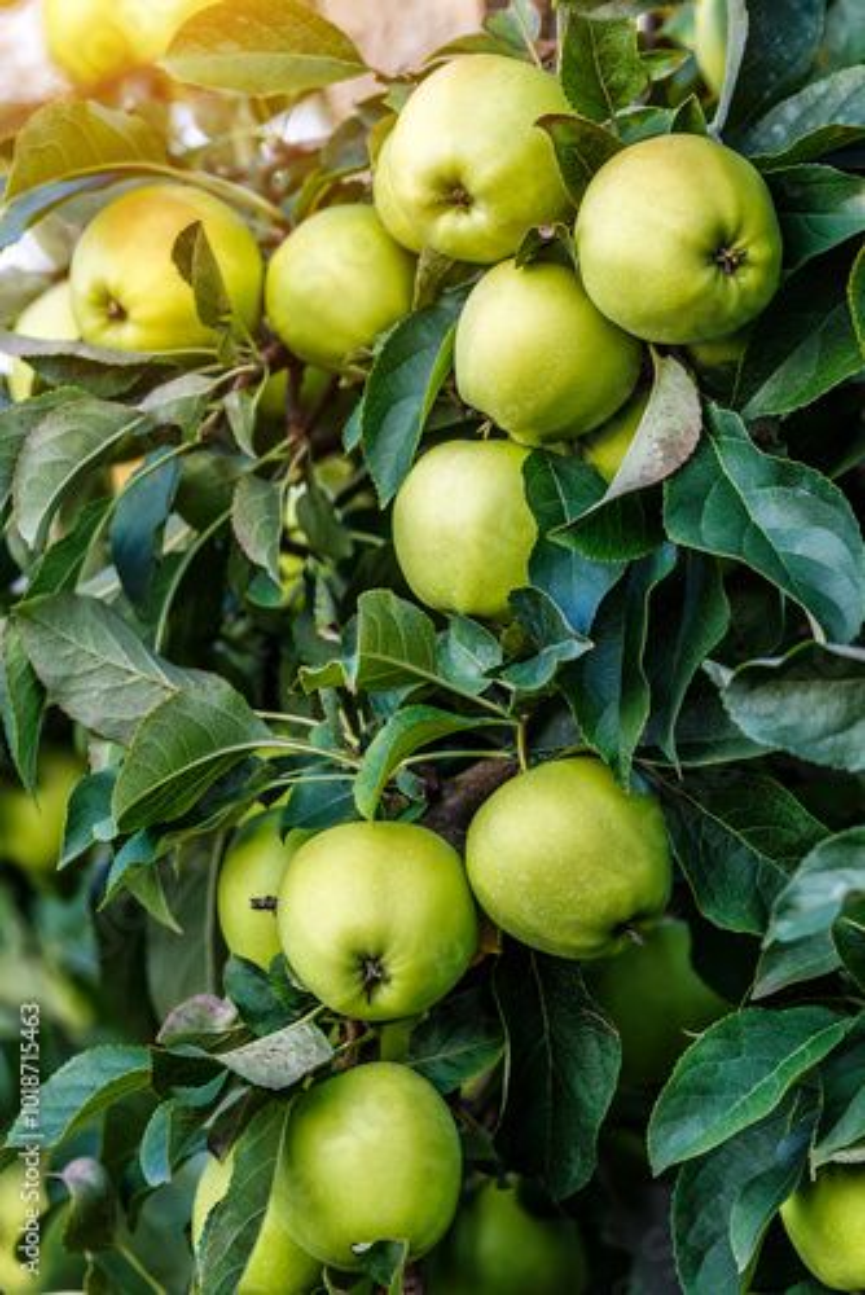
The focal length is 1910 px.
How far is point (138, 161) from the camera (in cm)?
82.9
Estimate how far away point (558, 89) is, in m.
0.697
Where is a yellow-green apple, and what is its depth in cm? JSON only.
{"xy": [679, 239], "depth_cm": 63.7}
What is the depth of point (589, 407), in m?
0.679
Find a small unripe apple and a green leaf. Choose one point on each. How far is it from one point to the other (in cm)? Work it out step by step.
Small unripe apple: pixel (369, 1164), depth: about 66.3 cm
Green leaf: pixel (552, 1070), depth: about 72.0 cm
Gap across the image: about 7.0 cm
Depth gap = 72.0 - 66.3 = 5.7 cm
Distance = sqrt(gap across the image^2 + depth gap^2) = sqrt(7.0^2 + 5.7^2) = 9.0 cm
